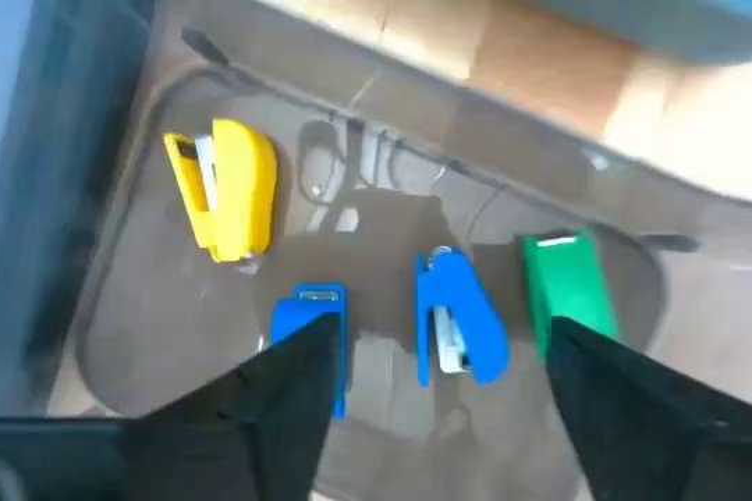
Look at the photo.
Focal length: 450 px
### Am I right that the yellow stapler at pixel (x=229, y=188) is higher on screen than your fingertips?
Yes.

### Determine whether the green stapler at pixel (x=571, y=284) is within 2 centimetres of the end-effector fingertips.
no

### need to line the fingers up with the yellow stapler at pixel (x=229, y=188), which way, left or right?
Left, that's it.

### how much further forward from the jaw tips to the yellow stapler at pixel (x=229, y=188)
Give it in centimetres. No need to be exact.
I'd say 2 centimetres.

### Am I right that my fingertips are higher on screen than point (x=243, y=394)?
Yes.

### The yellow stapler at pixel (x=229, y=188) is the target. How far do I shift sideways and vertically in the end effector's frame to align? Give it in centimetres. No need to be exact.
It's 6 centimetres to the left and 3 centimetres up in the gripper's frame.

